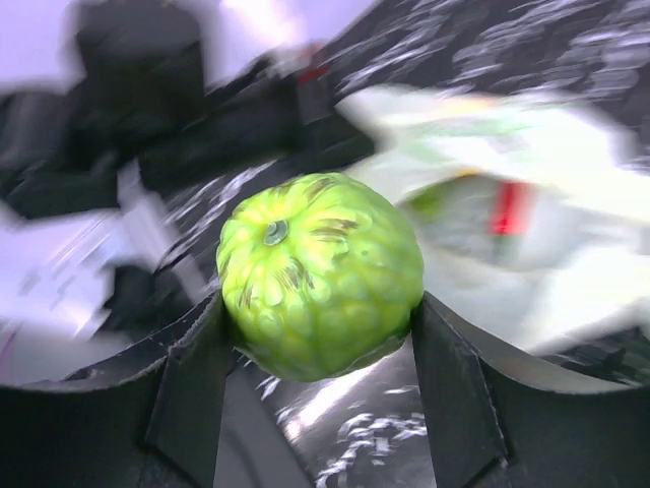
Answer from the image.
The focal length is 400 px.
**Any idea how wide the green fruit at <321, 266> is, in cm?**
around 6.5cm

